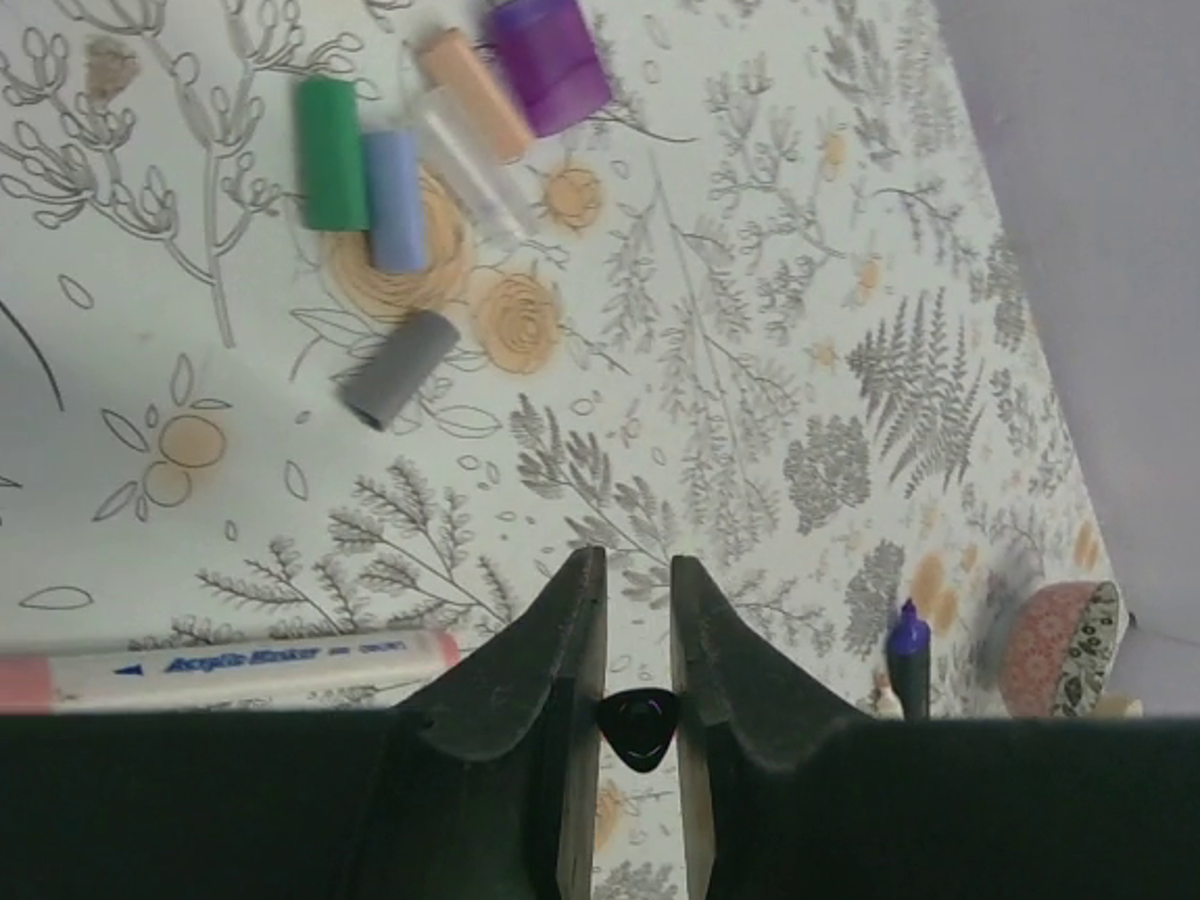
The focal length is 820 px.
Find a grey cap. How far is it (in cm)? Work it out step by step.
Position in the image: (418, 345)
Edges: (358, 415), (446, 317)
Size in pixels = sqrt((446 - 358)^2 + (415 - 317)^2) = 132 px
True size: about 3.1 cm
Distance = focal length * true size / size in pixels = 820 * 3.1 / 132 = 19.3 cm
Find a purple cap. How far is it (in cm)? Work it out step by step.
Position in the image: (543, 38)
Edges: (508, 75), (594, 41)
Size in pixels = sqrt((594 - 508)^2 + (75 - 41)^2) = 92 px
True size: about 2.4 cm
Distance = focal length * true size / size in pixels = 820 * 2.4 / 92 = 21.4 cm
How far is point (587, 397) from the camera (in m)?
0.25
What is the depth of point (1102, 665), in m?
0.57
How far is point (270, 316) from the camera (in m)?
0.18
